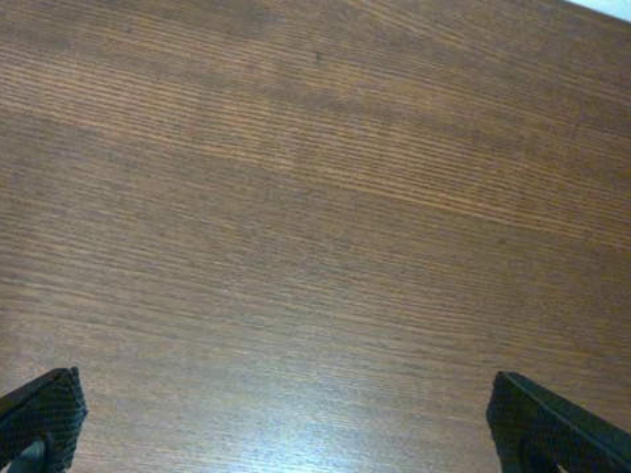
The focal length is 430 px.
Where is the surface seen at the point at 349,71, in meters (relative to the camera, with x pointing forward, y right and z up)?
(0.259, 0.020, 0.100)

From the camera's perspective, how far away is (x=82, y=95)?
22.1cm

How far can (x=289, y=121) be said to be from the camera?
0.822 feet

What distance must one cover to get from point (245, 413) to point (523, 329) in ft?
0.619

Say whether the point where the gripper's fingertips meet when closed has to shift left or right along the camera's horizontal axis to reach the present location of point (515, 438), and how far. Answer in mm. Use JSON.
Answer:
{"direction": "right", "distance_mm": 47}

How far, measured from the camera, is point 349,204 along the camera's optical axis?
26.1cm

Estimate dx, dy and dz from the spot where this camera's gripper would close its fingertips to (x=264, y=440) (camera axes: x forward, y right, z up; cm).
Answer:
(15.5, -2.2, -8.6)

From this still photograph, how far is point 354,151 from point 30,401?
0.715 ft

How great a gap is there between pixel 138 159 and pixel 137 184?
14mm

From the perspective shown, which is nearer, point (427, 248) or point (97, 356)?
point (97, 356)

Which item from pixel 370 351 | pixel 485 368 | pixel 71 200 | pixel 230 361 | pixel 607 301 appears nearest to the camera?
pixel 71 200

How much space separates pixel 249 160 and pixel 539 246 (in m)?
0.200

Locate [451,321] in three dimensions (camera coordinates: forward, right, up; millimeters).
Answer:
(279, 86, -54)

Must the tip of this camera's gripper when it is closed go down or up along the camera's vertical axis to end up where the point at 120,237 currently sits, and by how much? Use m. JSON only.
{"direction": "up", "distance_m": 0.034}

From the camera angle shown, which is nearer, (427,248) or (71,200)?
(71,200)

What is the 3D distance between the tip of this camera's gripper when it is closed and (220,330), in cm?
15.6

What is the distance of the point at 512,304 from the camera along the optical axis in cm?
29.0

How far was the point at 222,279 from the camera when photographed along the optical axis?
0.242 m

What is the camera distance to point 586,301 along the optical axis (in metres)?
0.305

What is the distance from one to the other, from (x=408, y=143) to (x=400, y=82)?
0.038 meters

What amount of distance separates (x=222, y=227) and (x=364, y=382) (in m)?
0.128

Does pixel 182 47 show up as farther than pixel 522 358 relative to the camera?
No

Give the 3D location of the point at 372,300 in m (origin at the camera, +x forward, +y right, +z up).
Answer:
(0.265, 0.034, -0.039)

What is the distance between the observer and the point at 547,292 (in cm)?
29.6

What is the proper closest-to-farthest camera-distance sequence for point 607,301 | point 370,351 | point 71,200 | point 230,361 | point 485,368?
point 71,200
point 230,361
point 370,351
point 485,368
point 607,301

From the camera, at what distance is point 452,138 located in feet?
0.909

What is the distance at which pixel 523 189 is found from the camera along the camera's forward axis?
0.953 ft
